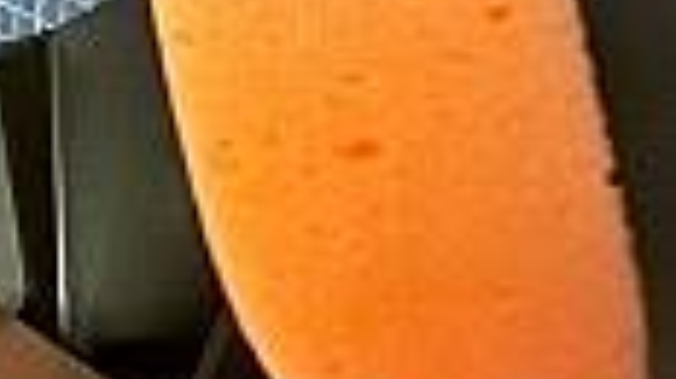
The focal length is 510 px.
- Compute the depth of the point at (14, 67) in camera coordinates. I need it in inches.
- 14.2in
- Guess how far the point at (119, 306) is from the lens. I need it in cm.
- 34.1cm
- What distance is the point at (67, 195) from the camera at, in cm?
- 37.0cm
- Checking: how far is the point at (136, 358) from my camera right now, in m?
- 0.333m
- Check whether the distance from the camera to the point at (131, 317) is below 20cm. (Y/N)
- N
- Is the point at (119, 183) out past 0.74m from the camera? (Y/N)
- N
